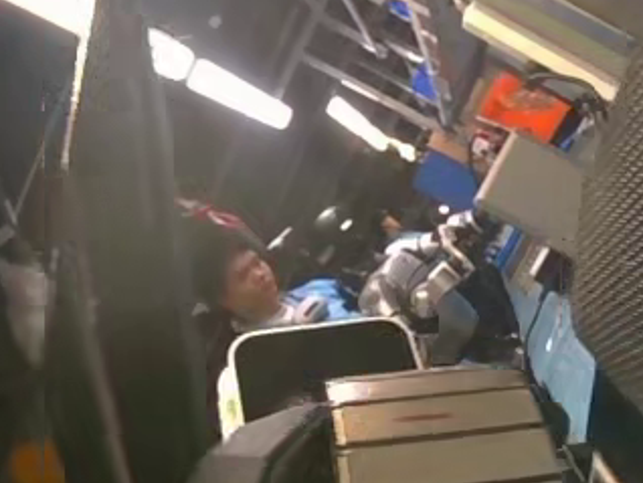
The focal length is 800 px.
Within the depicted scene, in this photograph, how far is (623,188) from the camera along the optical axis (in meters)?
0.10

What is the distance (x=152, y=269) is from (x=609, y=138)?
0.189 feet

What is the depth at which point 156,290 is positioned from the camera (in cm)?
8.8

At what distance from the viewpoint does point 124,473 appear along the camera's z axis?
0.09m

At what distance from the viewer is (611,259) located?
9.8 centimetres

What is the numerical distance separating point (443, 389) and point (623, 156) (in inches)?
1.43

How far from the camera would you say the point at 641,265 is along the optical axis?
9.0 centimetres

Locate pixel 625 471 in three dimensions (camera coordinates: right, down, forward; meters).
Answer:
(0.042, 0.032, 0.105)

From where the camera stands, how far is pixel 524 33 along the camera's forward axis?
93.8cm

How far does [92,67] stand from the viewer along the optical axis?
0.09 metres

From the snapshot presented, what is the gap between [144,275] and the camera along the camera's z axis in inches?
3.44

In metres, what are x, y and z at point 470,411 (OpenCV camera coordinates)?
(0.018, 0.021, 0.095)

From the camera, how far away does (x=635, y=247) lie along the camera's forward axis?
0.300ft

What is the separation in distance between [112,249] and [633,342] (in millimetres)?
60

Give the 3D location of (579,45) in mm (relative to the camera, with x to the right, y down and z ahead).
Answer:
(293, -223, 911)

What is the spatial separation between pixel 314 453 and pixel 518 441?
2.4 cm
